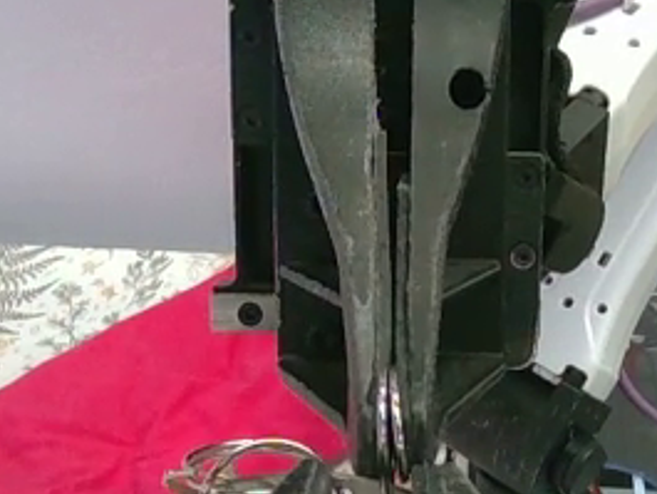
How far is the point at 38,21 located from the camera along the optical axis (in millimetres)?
787

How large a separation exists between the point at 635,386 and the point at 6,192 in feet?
1.877

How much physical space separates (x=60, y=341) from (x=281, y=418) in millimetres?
207

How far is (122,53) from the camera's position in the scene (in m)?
0.795

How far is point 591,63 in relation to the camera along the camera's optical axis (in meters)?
0.384

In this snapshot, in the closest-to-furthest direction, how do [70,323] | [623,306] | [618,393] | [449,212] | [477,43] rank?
[449,212] → [477,43] → [623,306] → [618,393] → [70,323]

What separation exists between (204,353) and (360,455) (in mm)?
588

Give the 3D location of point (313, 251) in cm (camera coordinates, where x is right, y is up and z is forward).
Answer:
(-0.3, -0.1, 21.6)

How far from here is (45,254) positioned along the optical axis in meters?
0.855

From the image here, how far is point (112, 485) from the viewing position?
622 mm

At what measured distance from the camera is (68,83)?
81.8cm

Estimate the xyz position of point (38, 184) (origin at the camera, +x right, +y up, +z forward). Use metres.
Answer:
(-0.256, 0.053, 0.883)

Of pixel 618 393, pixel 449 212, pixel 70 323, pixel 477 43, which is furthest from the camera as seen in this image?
pixel 70 323

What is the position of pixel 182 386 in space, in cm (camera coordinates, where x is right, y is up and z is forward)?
(-10.5, -10.1, 69.9)

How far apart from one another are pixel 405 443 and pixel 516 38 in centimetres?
11.8

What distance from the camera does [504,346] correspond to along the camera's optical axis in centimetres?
22.0

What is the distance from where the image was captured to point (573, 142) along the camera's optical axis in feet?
1.147

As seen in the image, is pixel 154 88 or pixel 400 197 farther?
pixel 154 88

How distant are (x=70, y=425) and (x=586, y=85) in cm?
43.8

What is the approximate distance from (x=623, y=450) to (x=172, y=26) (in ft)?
1.525

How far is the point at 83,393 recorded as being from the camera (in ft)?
2.253

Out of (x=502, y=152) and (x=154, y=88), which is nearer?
(x=502, y=152)

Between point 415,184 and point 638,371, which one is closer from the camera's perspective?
point 415,184
